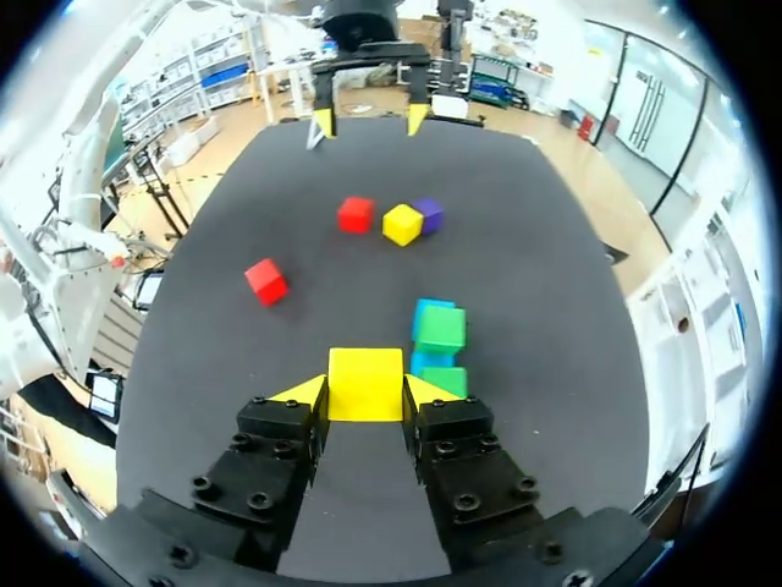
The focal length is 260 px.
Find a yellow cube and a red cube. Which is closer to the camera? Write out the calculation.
Yellow cube: pixel (403, 223), depth ≈ 27.3 cm
Red cube: pixel (264, 278), depth ≈ 23.6 cm
Compare the depths: 23.6 < 27.3
Closer to the camera: red cube
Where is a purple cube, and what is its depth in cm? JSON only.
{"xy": [428, 207], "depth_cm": 28.7}
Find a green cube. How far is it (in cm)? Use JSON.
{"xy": [446, 378], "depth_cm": 15.7}
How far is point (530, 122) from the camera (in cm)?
263.1
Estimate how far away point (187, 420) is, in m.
0.181
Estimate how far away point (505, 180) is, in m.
0.376
